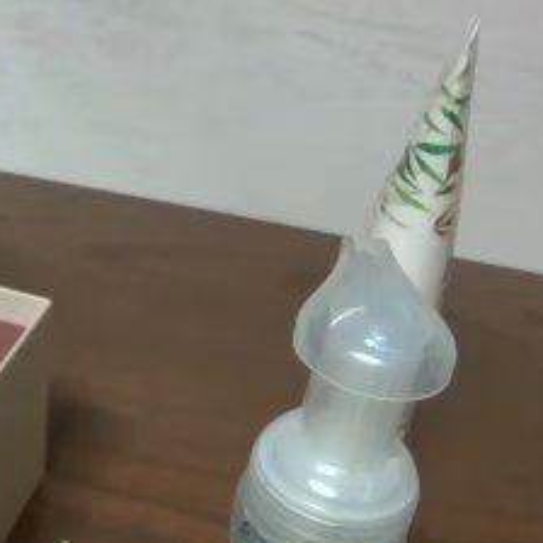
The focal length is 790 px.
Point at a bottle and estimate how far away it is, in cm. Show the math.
Pixel: (328, 486)
Opposite edges: (235, 500), (404, 542)
Span in the image = √((404 − 235)² + (542 − 500)²) = 174 px
True span ≈ 3.9 cm
Distance from the camera = focal length × true span / span in the image = 790 × 3.9 / 174 = 17.7 cm
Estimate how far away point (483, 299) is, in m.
0.548
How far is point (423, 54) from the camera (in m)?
0.520
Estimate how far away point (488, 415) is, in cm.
43.4
